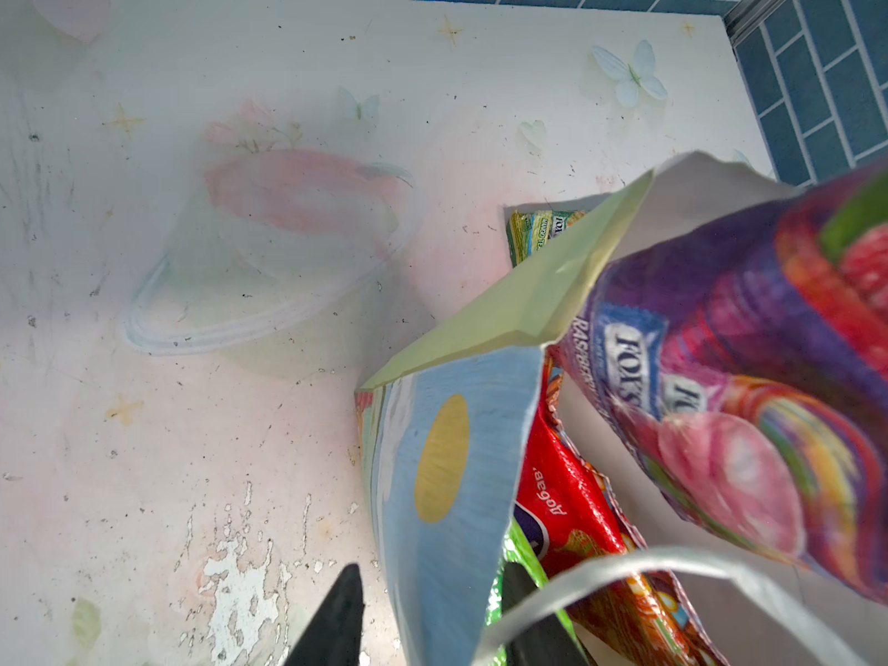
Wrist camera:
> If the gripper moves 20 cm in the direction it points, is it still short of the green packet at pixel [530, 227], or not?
Yes.
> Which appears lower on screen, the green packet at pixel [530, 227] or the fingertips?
The fingertips.
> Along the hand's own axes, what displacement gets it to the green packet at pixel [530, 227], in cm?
Right by 9.6 cm, then up by 2.9 cm, then forward by 31.2 cm.
